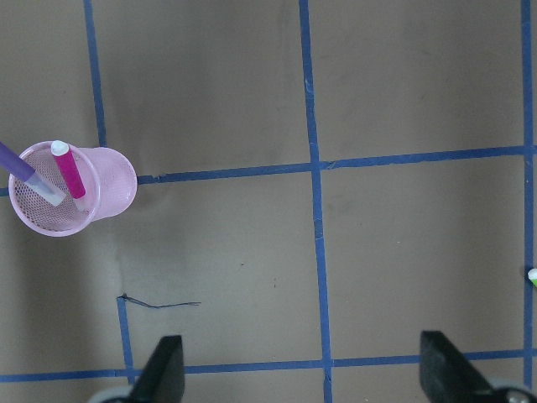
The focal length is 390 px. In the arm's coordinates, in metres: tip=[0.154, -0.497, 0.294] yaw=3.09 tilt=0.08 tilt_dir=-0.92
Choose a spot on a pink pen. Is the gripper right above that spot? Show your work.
Pink pen: at (60, 150)
Spot straight below the gripper: (295, 238)
Offset right in the image ≈ -0.208 m
Offset up in the image ≈ 0.098 m
Image right, in the arm's axes = (cos(yaw), sin(yaw)) = (cos(3.09), sin(3.09)) = (-0.999, 0.052)
Image up, in the arm's axes = (-sin(yaw), cos(yaw)) = (-0.052, -0.999)
Move = offset right × image right + offset up × image up = -0.208 × (-0.999, 0.052) + 0.098 × (-0.052, -0.999) = (0.203, -0.109) m
Goal = tip + move = (0.154, -0.497) + (0.203, -0.109) = (0.357, -0.606) m
Distance to move = √(0.203² + (-0.109)²) = 0.230 m
Lined up (within 0.02 m)? 0.230 ≥ 0.02, so no
